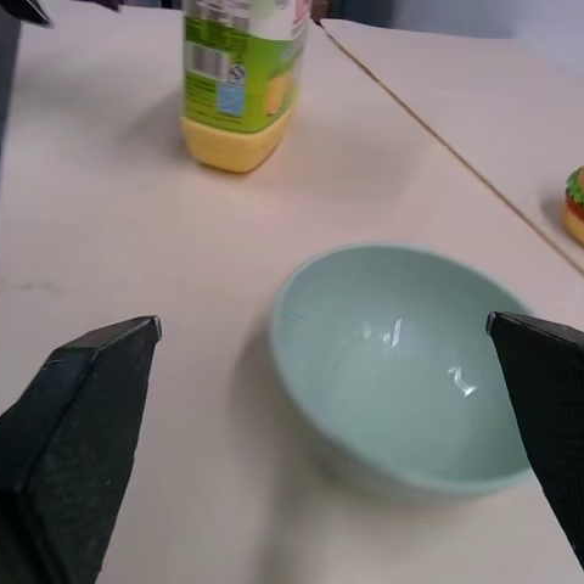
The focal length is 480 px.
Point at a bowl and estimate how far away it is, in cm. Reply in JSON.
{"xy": [383, 353], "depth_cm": 24.6}
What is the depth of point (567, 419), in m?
0.074
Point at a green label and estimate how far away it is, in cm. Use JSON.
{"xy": [241, 73], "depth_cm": 30.3}
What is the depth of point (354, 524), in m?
0.191
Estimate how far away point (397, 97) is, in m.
0.545
